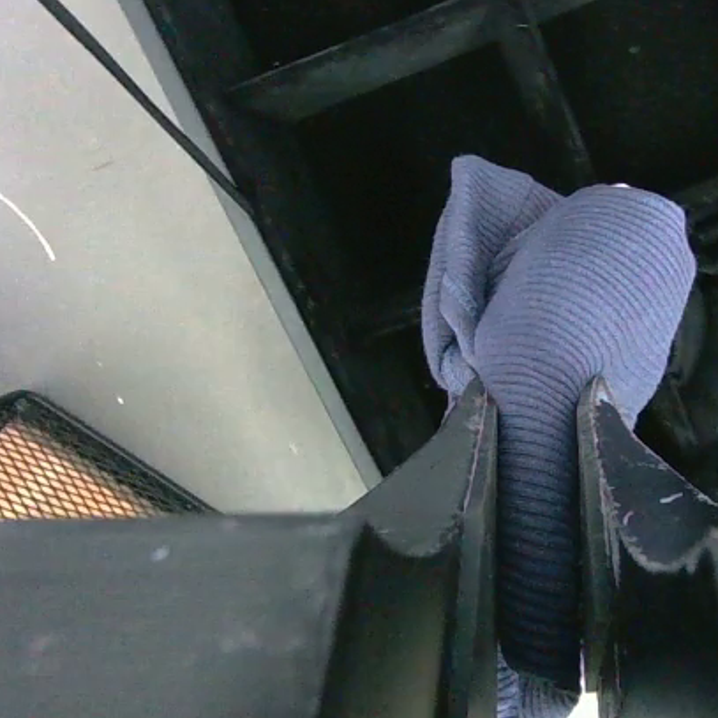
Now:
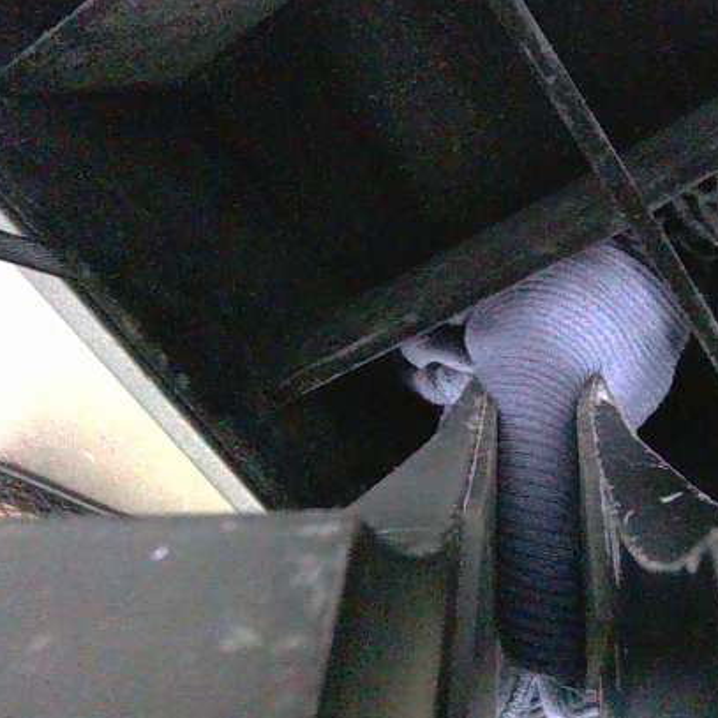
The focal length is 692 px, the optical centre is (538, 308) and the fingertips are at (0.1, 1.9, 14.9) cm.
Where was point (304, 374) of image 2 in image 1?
[381, 320]
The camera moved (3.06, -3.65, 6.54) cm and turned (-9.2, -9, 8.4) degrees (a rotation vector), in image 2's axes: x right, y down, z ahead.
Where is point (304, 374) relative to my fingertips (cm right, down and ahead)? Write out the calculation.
Same point in image 1: (381, 320)
Lens distortion: small
Corrected for the turn = (381, 320) rotated by (9.2, 9, -8.4) degrees = (487, 224)
Disparity in x = 487 - 304 = 183 px
Pixels from centre = 487 - 538 = -51 px
Depth = (focal length * move right - pixels from centre * move ahead) / disparity = (692 * 3.06 - (-51) * 6.54) / 183 = (2117.52 - (-333.54)) / 183 = 2451.06 / 183 = 13.4 cm
Right of the camera = (x - centre x) * depth / focal length = (304 - 538) * 13.4 / 692 = -4.5 cm
Down from the camera = (y - centre y) * depth / focal length = (374 - 308) * 13.4 / 692 = 1.3 cm
Offset = (right, down, depth) - fingertips = (-4.5, 1.3, 13.4) - (0.1, 1.9, 14.9) = (-4.6, -0.6, -1.5) cm
Between the fingers? maybe
